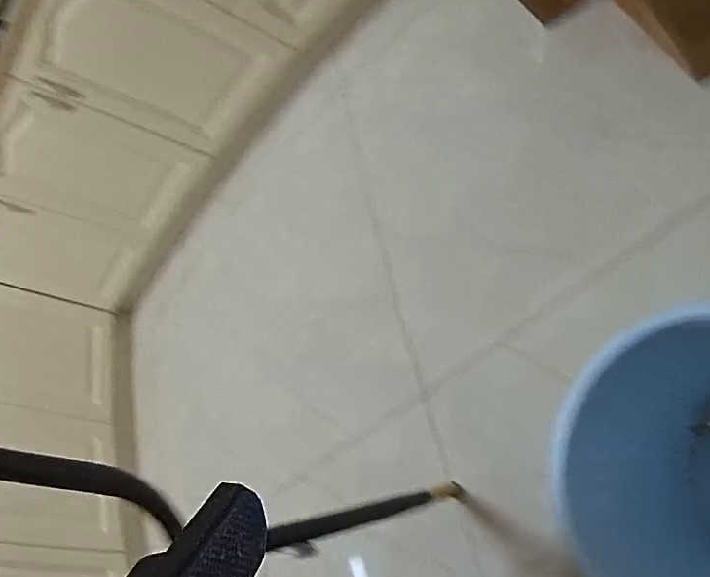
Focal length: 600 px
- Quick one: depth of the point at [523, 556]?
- 70.6cm.
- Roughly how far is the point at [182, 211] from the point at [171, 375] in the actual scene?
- 46.9cm.
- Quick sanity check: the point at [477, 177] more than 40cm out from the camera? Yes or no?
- Yes.
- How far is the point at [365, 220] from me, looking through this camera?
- 113.2cm.
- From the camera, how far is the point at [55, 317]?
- 186.1cm.
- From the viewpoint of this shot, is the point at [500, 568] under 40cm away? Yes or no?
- No.
